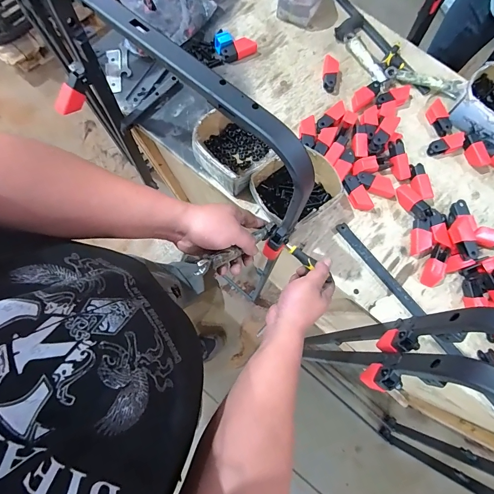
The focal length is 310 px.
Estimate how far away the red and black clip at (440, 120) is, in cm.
73.1
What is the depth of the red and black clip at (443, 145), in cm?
71.5
